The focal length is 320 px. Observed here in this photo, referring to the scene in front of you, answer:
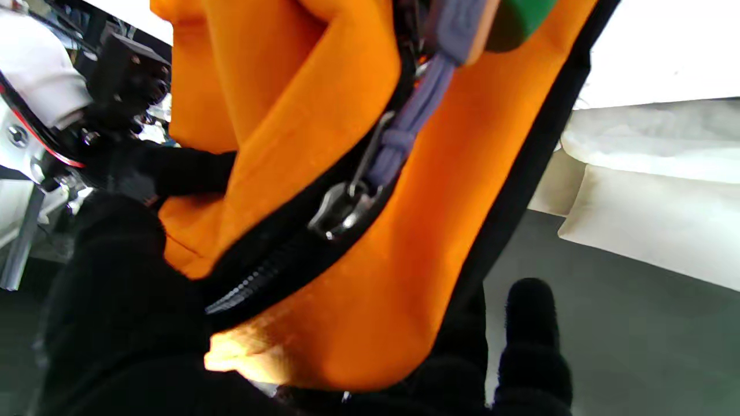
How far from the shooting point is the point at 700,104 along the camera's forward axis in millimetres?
458

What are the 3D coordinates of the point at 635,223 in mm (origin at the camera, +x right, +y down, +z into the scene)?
(437, 4, 502)

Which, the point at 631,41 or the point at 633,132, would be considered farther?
the point at 633,132

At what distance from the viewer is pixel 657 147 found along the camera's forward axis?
0.490m

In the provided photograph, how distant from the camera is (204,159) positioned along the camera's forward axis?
175 mm

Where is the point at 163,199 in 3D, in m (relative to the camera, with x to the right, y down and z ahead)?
(-0.111, -0.012, 0.175)

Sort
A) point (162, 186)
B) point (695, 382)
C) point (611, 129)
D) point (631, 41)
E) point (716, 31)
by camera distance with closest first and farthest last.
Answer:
point (162, 186), point (716, 31), point (631, 41), point (695, 382), point (611, 129)

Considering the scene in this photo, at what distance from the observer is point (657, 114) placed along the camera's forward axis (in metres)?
0.495

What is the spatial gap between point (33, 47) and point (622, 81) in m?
0.508

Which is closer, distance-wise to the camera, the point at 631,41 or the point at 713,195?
the point at 631,41

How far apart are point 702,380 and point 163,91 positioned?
0.666m

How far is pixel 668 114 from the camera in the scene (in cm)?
48.5

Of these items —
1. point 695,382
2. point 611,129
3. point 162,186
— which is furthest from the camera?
point 611,129

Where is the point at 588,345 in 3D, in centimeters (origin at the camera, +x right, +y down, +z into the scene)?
(34.5, 19.1, 48.1)

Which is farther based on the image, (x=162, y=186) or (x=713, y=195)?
(x=713, y=195)

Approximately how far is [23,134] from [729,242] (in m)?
0.739

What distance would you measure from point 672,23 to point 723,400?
44.3 centimetres

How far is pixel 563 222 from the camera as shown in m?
0.581

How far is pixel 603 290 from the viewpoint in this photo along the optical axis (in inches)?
19.65

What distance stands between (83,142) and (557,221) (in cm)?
66.8

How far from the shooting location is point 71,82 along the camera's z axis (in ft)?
0.632

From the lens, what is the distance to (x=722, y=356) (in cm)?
39.0

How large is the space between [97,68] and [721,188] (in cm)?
71.6
